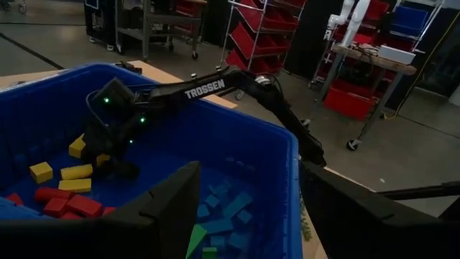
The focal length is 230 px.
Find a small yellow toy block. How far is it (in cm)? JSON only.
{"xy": [40, 170], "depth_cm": 49.5}
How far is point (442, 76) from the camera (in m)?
4.491
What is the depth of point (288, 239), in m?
0.322
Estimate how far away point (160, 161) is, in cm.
65.9
